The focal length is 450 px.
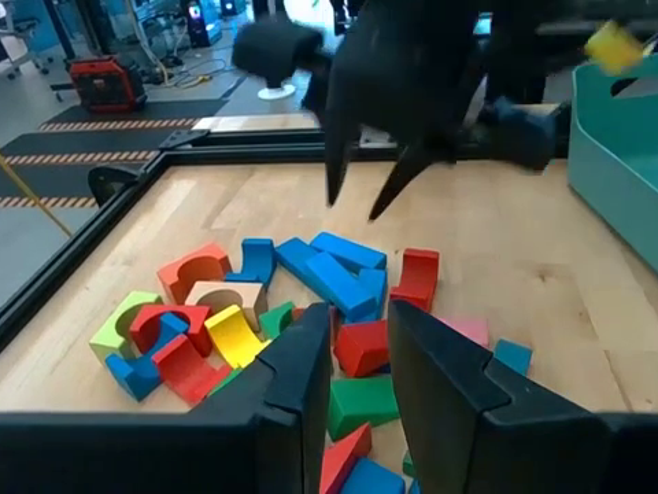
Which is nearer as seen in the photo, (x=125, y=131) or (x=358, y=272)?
(x=358, y=272)

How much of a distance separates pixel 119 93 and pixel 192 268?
3.784 metres

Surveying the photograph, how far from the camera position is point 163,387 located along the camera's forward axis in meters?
0.333

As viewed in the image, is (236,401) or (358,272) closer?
(236,401)

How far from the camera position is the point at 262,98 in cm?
356.1

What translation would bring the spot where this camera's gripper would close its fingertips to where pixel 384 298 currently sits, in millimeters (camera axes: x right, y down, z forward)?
(40, 24, 272)

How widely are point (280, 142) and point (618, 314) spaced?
1.569 feet

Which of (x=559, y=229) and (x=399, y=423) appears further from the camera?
(x=559, y=229)

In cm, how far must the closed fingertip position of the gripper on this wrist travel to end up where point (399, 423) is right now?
21.1

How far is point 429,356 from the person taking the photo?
75 mm

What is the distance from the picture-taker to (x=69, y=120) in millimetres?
3630

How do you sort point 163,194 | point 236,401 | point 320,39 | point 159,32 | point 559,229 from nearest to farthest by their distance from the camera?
point 236,401 → point 320,39 → point 559,229 → point 163,194 → point 159,32

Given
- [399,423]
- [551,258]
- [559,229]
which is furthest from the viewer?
[559,229]

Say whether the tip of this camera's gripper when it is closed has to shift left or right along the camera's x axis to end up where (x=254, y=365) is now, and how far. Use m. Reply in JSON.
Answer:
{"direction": "left", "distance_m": 0.020}

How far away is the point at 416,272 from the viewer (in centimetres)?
38.6

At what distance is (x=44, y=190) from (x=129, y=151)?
581 mm

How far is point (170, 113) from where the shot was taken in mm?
3507

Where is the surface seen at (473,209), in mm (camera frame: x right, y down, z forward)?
(156, -41, 485)

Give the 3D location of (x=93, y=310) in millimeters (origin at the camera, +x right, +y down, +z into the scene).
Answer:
(-222, 60, 411)

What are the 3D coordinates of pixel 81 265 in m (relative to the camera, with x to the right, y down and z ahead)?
(-0.268, 0.020, 0.472)

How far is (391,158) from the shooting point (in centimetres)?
58.9

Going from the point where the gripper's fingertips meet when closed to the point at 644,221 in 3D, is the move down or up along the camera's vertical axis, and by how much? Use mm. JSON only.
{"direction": "up", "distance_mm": 41}

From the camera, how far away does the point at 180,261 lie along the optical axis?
409 mm

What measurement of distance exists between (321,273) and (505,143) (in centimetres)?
19.2

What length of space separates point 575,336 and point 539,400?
32.1cm

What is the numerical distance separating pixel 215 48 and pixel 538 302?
5.416 metres

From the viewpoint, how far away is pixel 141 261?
46.7cm
